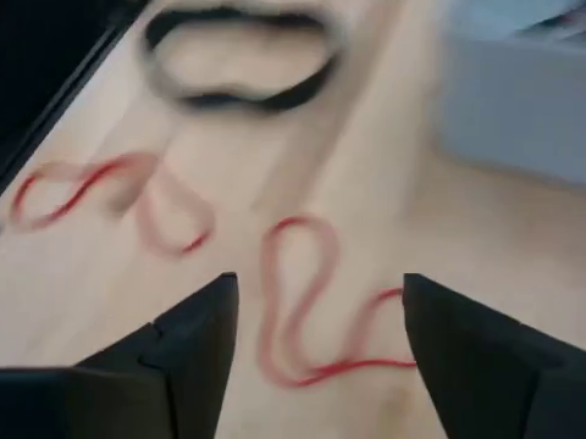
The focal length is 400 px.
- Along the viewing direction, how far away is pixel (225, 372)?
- Pixel (225, 372) sits about 8.9 cm away.
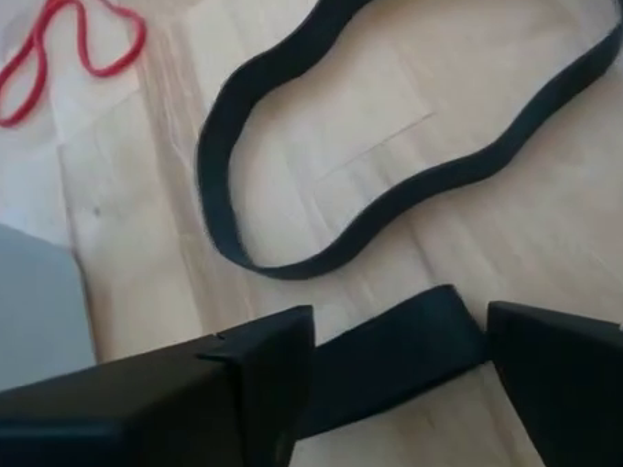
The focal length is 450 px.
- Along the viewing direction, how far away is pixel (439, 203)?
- Pixel (439, 203) sits about 11.7 cm away.
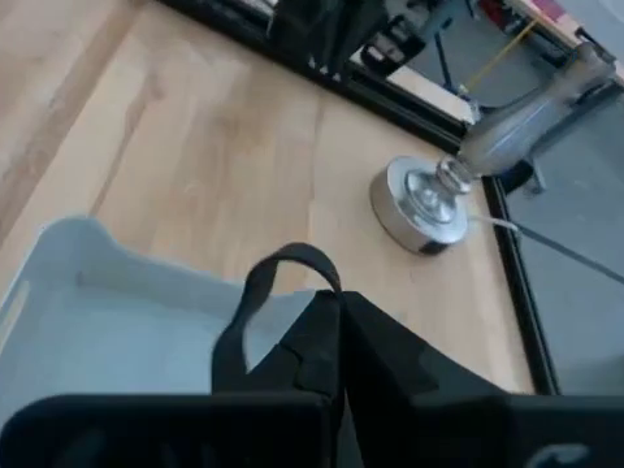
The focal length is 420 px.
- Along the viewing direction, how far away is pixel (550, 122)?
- Pixel (550, 122) sits about 40.5 cm away.
